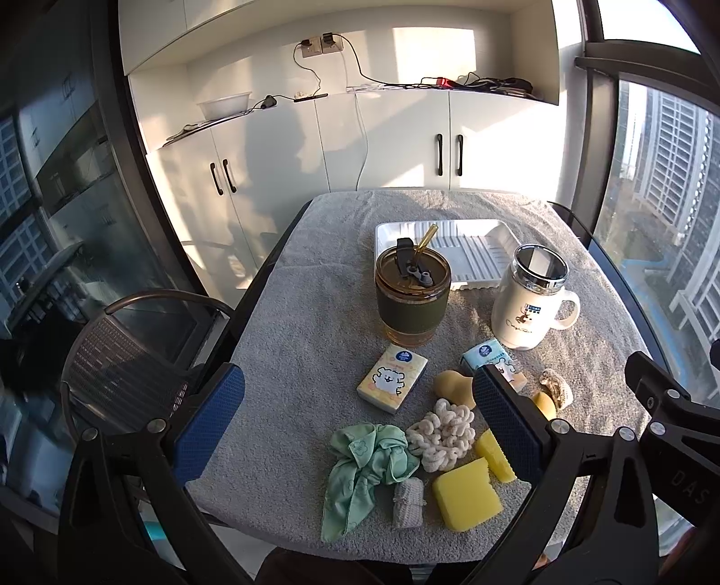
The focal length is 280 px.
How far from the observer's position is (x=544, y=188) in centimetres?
72.7

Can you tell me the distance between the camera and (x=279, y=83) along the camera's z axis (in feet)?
3.085

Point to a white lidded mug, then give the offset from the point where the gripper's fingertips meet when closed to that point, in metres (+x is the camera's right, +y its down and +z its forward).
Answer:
(529,302), offset (0.198, -0.018, 0.145)

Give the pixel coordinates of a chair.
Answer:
(122,360)

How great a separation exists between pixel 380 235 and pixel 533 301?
32.1 centimetres

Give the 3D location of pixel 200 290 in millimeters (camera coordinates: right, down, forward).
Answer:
(-818, 12, 1288)

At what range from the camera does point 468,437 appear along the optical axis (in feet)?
0.754

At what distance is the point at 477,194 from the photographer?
687mm

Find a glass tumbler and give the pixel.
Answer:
(412, 297)

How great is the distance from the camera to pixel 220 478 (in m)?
0.239

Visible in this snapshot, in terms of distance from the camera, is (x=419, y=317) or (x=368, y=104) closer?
(x=419, y=317)

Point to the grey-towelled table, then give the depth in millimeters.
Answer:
[293, 324], 411 millimeters

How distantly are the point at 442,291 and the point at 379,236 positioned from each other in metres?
0.253

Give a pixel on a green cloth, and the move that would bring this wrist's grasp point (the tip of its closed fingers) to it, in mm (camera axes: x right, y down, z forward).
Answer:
[365, 468], offset (8, 135, 91)

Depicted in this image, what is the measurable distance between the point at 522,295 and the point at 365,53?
110.9cm

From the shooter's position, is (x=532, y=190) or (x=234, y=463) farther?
(x=532, y=190)

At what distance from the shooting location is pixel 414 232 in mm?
547

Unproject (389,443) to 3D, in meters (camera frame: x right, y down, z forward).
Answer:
(0.029, 0.144, 0.227)

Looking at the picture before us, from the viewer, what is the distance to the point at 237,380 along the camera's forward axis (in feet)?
0.338

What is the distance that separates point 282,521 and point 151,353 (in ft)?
2.173

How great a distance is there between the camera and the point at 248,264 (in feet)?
3.741

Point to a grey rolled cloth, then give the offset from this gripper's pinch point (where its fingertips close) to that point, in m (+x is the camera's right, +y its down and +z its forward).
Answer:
[408,502], offset (0.048, 0.163, 0.066)

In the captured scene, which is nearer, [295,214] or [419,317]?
[419,317]
